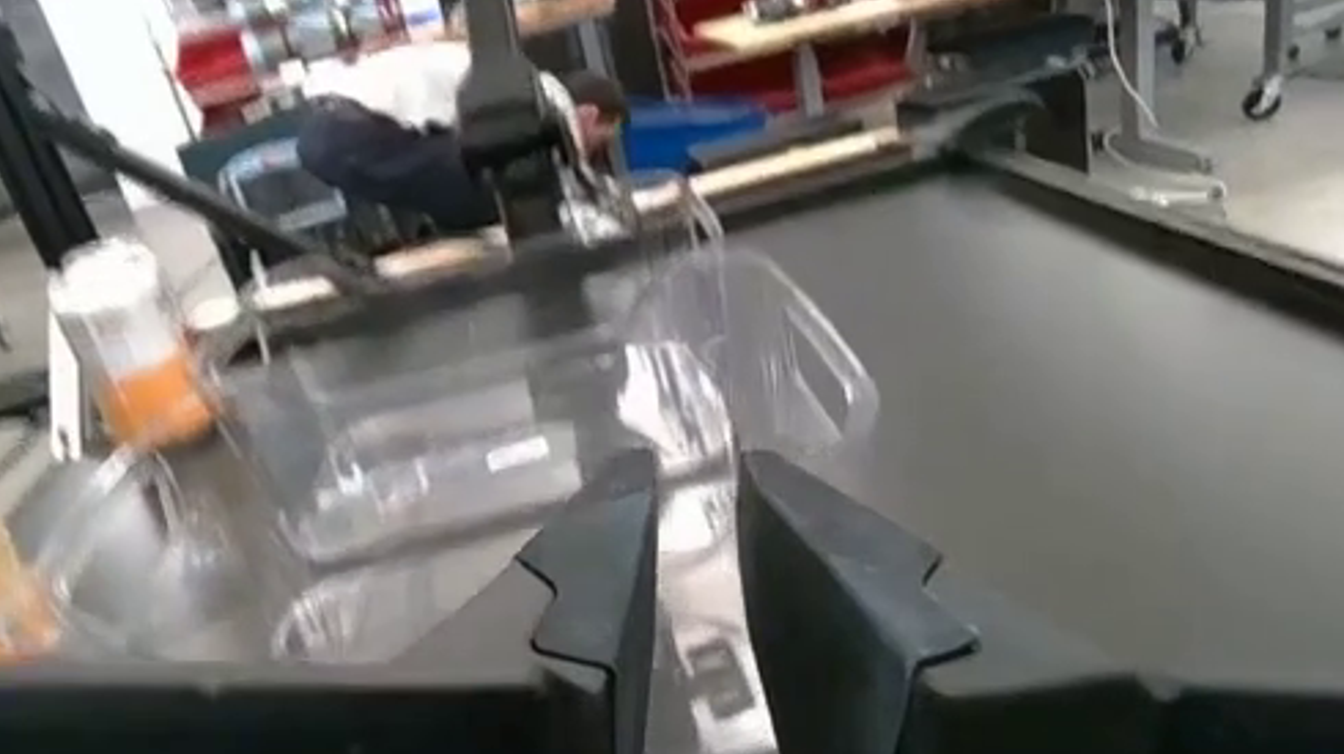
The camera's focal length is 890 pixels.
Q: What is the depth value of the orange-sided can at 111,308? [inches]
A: 22.2 in
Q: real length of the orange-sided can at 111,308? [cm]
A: 14.6 cm
